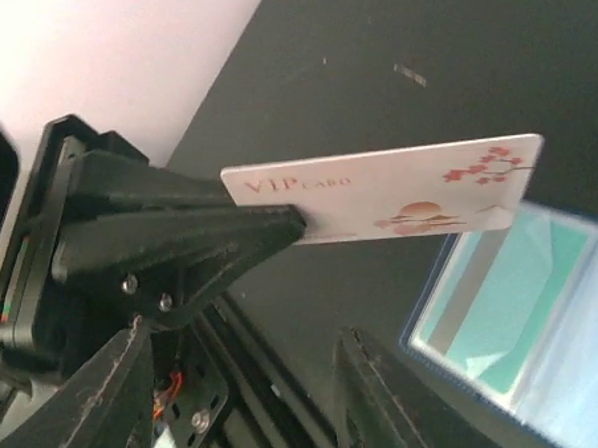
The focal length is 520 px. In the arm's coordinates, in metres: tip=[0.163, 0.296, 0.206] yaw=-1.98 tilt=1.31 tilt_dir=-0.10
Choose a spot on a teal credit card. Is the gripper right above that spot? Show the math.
Teal credit card: pixel (500, 294)
Spot straight below the gripper: below the image
Gap right in the image: about -0.021 m
Gap up in the image: about 0.087 m
Image right, in the arm's axes = (cos(yaw), sin(yaw)) = (cos(-1.98), sin(-1.98)) = (-0.398, -0.917)
Image up, in the arm's axes = (-sin(yaw), cos(yaw)) = (0.917, -0.398)
Move = gap right * image right + gap up * image up = -0.021 * (-0.398, -0.917) + 0.087 * (0.917, -0.398) = (0.088, -0.015) m
Goal = tip + move = (0.163, 0.296) + (0.088, -0.015) = (0.251, 0.281) m
Distance to move = sqrt(0.088^2 + (-0.015)^2) = 0.089 m
Lined up (within 0.02 m)? 0.089 >= 0.02, so no
